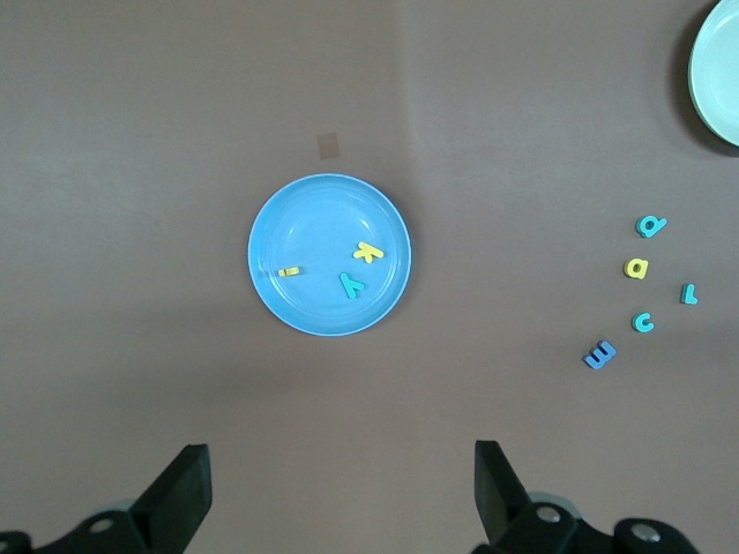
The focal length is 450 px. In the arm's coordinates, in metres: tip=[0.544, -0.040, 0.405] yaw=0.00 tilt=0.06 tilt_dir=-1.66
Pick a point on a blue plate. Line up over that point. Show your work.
Blue plate: at (327, 291)
Where the gripper would land: (366, 284)
Offset right in the picture ~ -0.050 m
Offset up in the picture ~ -0.008 m
Picture right, in the arm's axes = (cos(yaw), sin(yaw)) = (cos(0.00), sin(0.00)) = (1.000, 0.000)
Picture up, in the arm's axes = (-sin(yaw), cos(yaw)) = (0.000, 1.000)
Move = offset right * picture right + offset up * picture up = -0.050 * (1.000, 0.000) + (-0.008) * (0.000, 1.000) = (-0.050, -0.008) m
New position = tip + move = (0.544, -0.040) + (-0.050, -0.008) = (0.494, -0.048) m
Length of the move = sqrt((-0.050)**2 + (-0.008)**2) = 0.051 m
Already lined up (within 0.02 m)? 0.051 >= 0.02, so no
